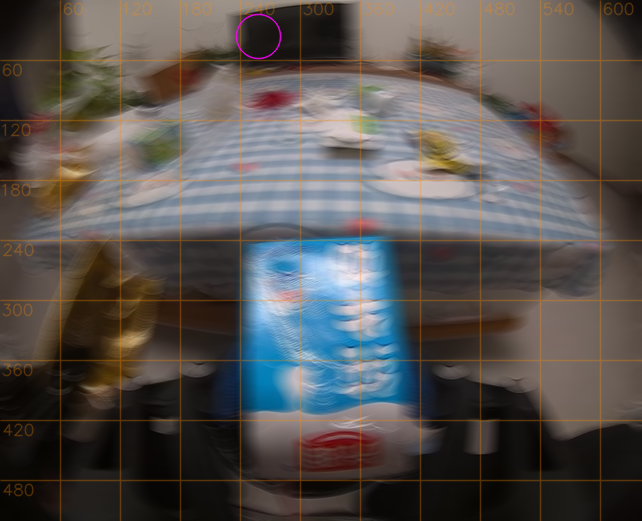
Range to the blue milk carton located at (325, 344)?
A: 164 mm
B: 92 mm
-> B
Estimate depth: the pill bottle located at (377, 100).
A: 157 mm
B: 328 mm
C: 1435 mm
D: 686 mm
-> B
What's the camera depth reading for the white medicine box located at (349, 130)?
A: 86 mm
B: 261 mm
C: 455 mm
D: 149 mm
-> B
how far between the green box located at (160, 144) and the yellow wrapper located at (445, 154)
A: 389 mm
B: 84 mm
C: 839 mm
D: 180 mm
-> A
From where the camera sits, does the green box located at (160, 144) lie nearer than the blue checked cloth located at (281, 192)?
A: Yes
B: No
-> B
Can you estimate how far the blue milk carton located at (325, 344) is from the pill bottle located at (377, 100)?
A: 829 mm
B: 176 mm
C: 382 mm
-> C
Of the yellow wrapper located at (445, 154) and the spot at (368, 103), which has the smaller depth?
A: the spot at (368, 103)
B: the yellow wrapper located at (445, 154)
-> B
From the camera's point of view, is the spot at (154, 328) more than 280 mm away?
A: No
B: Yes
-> B
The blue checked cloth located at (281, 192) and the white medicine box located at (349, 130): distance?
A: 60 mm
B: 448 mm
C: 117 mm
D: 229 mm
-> C
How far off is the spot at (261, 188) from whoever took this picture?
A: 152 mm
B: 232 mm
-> B
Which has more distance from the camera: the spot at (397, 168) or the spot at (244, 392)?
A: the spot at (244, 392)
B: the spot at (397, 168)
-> B
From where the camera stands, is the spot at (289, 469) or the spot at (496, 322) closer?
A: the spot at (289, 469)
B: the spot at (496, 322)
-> A
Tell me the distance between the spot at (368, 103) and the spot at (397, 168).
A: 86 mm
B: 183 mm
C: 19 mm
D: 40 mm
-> B
